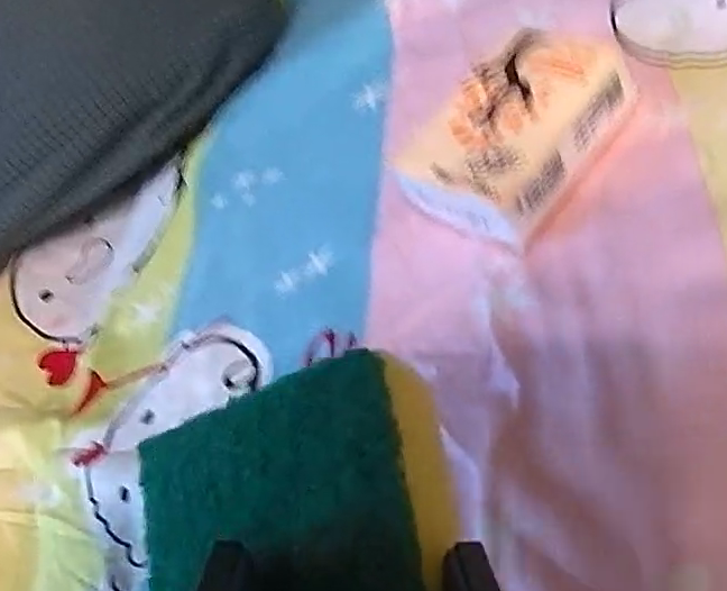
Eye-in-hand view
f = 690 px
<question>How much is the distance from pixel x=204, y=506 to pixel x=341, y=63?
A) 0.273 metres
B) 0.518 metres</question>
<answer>A) 0.273 metres</answer>
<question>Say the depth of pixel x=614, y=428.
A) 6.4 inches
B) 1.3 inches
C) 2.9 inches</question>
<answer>A) 6.4 inches</answer>
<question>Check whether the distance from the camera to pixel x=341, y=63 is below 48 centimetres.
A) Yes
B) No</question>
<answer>A) Yes</answer>
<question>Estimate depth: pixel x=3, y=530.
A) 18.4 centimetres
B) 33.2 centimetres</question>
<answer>B) 33.2 centimetres</answer>
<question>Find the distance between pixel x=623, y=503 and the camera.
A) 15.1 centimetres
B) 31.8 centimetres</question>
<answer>A) 15.1 centimetres</answer>
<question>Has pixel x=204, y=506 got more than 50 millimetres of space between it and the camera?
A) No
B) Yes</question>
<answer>B) Yes</answer>
